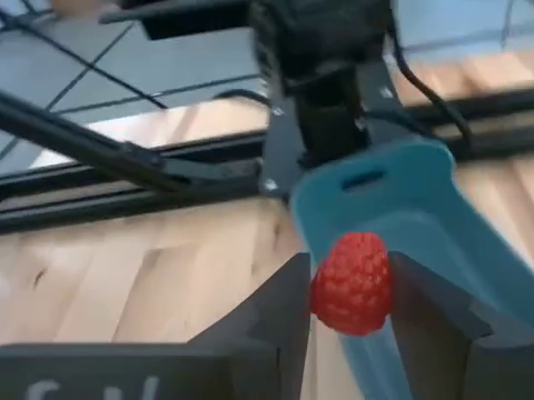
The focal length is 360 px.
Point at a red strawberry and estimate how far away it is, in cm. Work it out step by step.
Pixel: (350, 285)
Edge pixels: (351, 232), (351, 335)
Span in pixels = 335 - 232 = 103 px
Physical span ≈ 2.9 cm
Depth = focal length * physical span / span in pixels = 360 * 2.9 / 103 = 10.1 cm
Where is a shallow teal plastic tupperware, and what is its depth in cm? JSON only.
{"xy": [383, 192], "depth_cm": 24.2}
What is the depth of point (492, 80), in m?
0.373
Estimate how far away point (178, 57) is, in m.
2.877
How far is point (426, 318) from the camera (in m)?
0.075
